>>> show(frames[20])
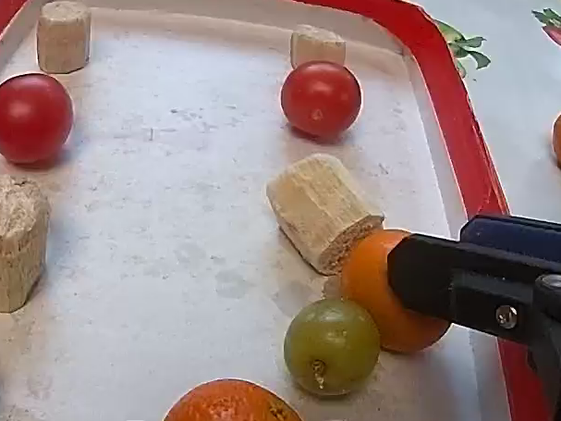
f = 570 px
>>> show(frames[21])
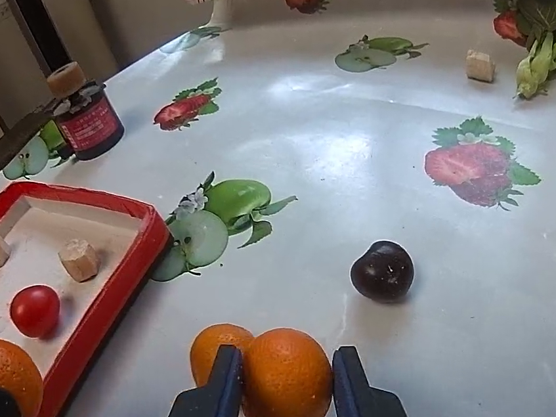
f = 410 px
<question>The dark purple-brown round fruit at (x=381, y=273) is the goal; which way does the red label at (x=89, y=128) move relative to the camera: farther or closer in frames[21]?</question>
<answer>closer</answer>
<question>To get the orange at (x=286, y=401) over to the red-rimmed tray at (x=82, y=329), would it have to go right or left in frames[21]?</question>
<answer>left</answer>
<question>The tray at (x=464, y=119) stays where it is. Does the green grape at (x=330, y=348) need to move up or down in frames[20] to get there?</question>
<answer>up</answer>
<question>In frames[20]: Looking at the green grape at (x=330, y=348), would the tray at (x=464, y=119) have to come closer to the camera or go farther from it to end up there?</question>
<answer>closer</answer>
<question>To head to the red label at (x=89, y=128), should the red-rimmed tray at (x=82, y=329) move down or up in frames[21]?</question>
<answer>up</answer>
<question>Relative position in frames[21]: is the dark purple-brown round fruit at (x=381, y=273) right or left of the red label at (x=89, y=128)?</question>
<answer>right</answer>
